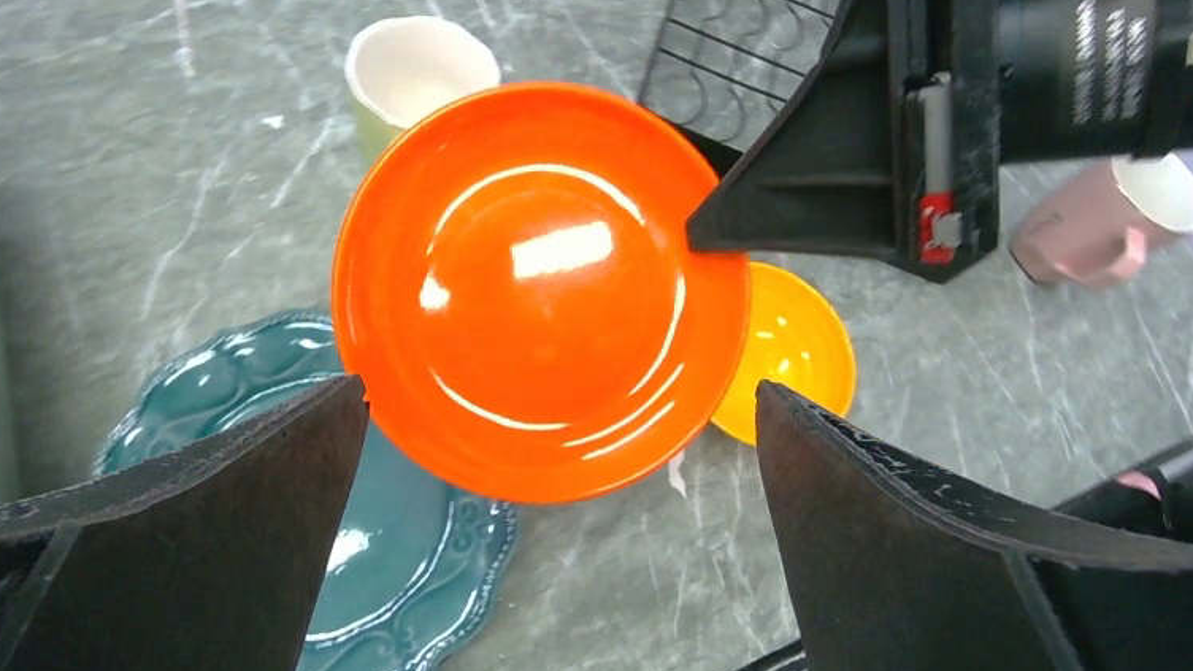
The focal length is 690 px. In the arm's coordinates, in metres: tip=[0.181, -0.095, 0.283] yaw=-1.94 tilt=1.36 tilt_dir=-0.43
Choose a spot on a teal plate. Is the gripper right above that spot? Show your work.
Teal plate: pixel (424, 544)
Spot straight below the gripper: (488, 497)
Gap right in the picture ≈ -0.016 m
Gap up in the picture ≈ 0.001 m
Picture right, in the arm's axes = (cos(yaw), sin(yaw)) = (cos(-1.94), sin(-1.94)) = (-0.361, -0.933)
Picture up, in the arm's axes = (-sin(yaw), cos(yaw)) = (0.933, -0.361)
Move = gap right * picture right + gap up * picture up = -0.016 * (-0.361, -0.933) + 0.001 * (0.933, -0.361) = (0.007, 0.015) m
New position = tip + move = (0.181, -0.095) + (0.007, 0.015) = (0.188, -0.080) m
Distance to move = sqrt(0.007^2 + 0.015^2) = 0.017 m
Lined up (within 0.02 m)? 0.017 < 0.02, so yes
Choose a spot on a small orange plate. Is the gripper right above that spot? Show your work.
Small orange plate: pixel (541, 325)
Spot straight below the gripper: (488, 497)
Gap right in the picture ≈ 0.014 m
Gap up in the picture ≈ 0.062 m
Picture right, in the arm's axes = (cos(yaw), sin(yaw)) = (cos(-1.94), sin(-1.94)) = (-0.361, -0.933)
Picture up, in the arm's axes = (-sin(yaw), cos(yaw)) = (0.933, -0.361)
Move = gap right * picture right + gap up * picture up = 0.014 * (-0.361, -0.933) + 0.062 * (0.933, -0.361) = (0.053, -0.035) m
New position = tip + move = (0.181, -0.095) + (0.053, -0.035) = (0.234, -0.130) m
Distance to move = sqrt(0.053^2 + (-0.035)^2) = 0.064 m
Lined up (within 0.02 m)? 0.064 >= 0.02, so no
